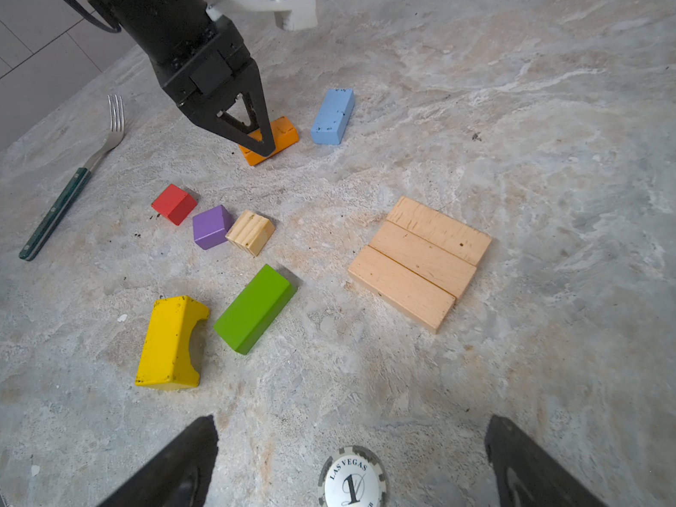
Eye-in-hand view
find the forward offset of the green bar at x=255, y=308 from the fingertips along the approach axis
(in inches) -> around 4.7 inches
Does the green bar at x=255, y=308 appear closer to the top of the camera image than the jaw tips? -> yes
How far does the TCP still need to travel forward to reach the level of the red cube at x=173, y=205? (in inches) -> around 8.7 inches
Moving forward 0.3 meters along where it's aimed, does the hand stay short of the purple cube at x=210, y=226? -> no
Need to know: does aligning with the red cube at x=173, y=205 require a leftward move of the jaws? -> yes
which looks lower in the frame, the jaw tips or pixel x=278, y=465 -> pixel x=278, y=465
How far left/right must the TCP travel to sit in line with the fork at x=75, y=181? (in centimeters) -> left: 32.0 centimeters
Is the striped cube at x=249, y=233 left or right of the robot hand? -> left
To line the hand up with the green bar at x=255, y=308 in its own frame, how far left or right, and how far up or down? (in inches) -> left: 2.6 inches and down: 1.4 inches
